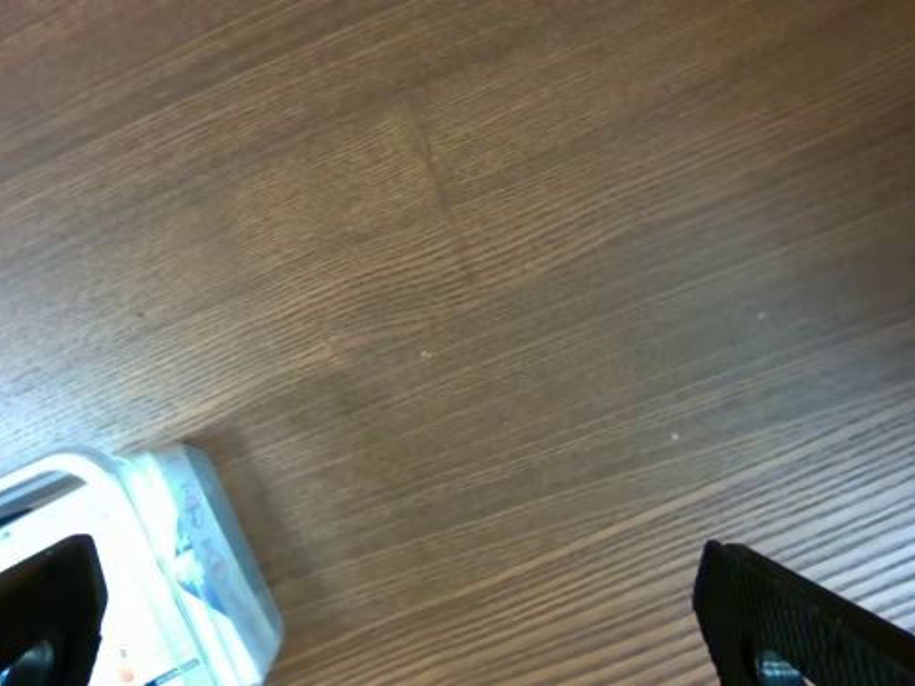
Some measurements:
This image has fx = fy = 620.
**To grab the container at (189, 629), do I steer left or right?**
Left.

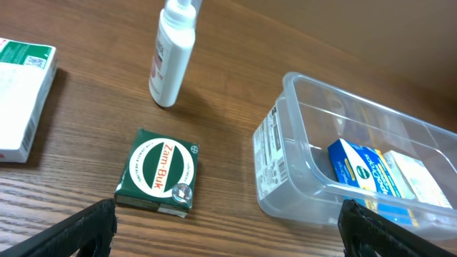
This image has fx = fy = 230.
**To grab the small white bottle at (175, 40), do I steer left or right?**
Left.

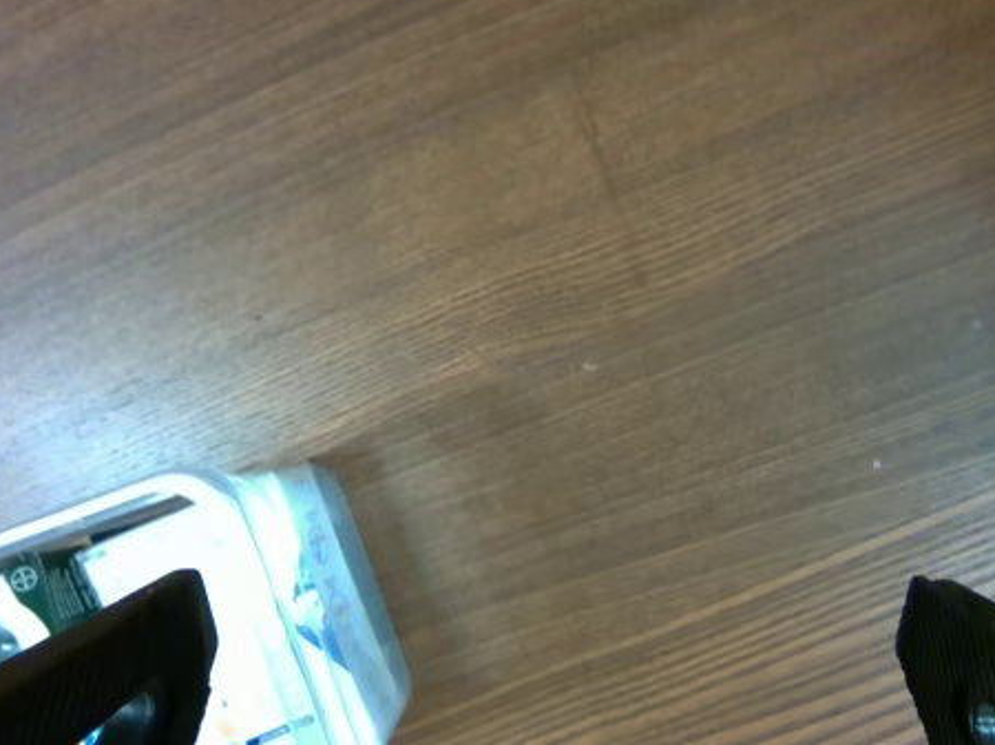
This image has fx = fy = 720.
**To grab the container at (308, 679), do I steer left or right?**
Left.

